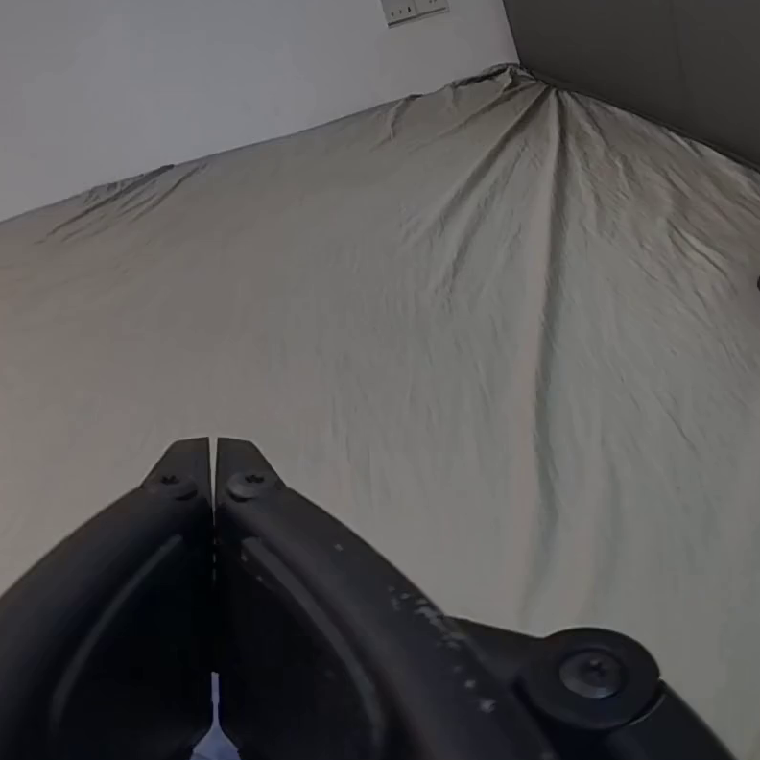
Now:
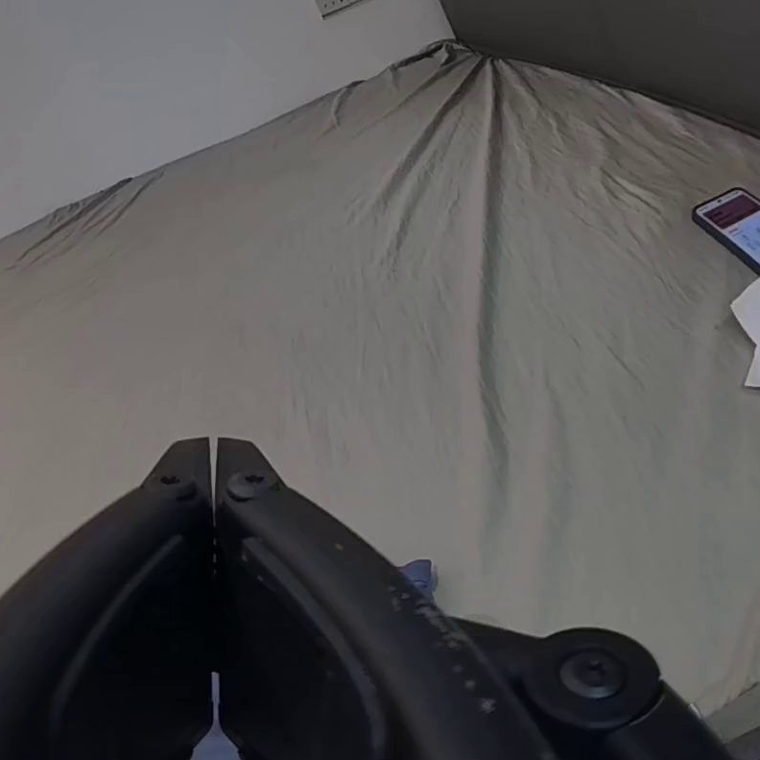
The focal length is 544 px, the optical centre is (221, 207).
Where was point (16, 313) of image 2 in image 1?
[43, 290]
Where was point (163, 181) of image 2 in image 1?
[207, 173]
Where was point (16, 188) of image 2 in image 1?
[55, 162]
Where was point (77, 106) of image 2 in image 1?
[127, 86]
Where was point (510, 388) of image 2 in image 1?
[565, 443]
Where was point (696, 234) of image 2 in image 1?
out of view
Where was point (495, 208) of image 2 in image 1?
[558, 248]
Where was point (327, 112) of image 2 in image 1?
[383, 124]
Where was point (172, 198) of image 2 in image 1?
[215, 192]
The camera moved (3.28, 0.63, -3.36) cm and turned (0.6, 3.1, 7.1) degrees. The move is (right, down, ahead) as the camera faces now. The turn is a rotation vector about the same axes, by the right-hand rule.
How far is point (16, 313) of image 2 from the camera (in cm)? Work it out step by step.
Match in image 1: (43, 290)
Lens distortion: too large to triangulate
Depth by eye ≈ 102.6 cm
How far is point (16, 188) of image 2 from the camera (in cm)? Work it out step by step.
Match in image 1: (55, 162)
Lens distortion: too large to triangulate
Depth by eye ≈ 161.9 cm
